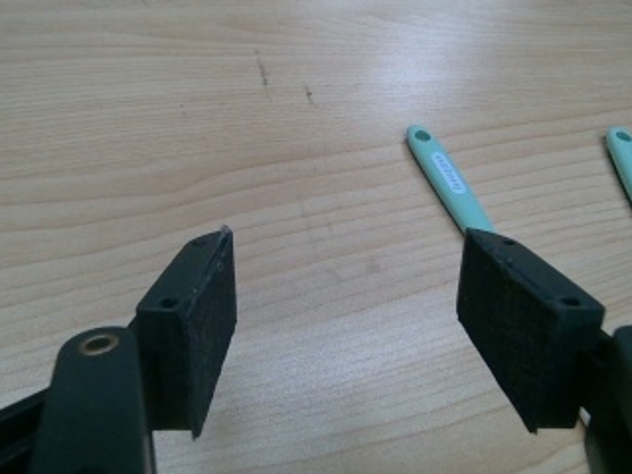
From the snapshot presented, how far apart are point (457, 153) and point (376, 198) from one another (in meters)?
0.06

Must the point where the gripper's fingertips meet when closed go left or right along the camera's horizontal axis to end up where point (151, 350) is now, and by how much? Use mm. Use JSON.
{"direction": "left", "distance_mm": 34}

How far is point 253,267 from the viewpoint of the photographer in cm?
16.6

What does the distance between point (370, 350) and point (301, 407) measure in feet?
0.10

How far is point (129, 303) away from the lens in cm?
15.3

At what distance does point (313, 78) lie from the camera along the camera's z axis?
230mm

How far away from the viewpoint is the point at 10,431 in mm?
60

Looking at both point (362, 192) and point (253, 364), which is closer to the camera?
point (253, 364)

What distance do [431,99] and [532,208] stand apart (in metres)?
0.08

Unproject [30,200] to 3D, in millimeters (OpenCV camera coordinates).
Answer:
(-115, -15, 169)

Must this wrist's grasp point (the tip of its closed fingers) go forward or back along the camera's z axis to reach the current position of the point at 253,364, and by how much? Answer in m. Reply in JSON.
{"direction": "forward", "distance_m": 0.035}

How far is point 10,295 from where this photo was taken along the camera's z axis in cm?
14.9

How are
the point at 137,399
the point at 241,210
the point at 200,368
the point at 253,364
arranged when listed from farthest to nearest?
the point at 241,210 → the point at 253,364 → the point at 200,368 → the point at 137,399

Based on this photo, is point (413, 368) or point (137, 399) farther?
point (413, 368)

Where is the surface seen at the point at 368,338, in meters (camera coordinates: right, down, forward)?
(0.019, 0.037, 0.158)

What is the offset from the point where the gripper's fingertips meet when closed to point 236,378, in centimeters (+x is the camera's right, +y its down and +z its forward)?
(-3.4, 4.6, 3.2)

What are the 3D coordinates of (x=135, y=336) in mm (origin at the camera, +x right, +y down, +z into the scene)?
(-29, 16, 68)

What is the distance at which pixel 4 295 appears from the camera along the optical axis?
0.486ft

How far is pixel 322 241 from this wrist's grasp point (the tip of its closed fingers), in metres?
0.07

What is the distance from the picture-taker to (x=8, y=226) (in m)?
0.16

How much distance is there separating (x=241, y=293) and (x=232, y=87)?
0.373 feet

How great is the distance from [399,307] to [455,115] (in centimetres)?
11.9

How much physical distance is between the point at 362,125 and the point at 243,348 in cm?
12.5

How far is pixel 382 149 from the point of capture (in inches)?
8.20

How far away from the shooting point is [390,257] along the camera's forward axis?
0.18 metres

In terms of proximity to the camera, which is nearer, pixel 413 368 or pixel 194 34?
pixel 413 368

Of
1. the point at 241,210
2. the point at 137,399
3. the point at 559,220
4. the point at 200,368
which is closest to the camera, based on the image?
the point at 137,399
